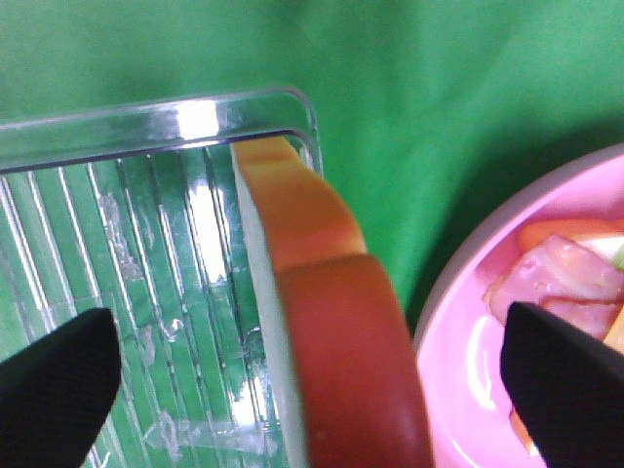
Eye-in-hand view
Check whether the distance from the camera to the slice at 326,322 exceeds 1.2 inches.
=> yes
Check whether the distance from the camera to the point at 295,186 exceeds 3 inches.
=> yes
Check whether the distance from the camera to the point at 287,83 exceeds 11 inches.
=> no
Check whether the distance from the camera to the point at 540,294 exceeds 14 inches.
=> no
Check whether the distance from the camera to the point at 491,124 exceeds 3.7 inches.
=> yes
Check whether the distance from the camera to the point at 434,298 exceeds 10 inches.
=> no
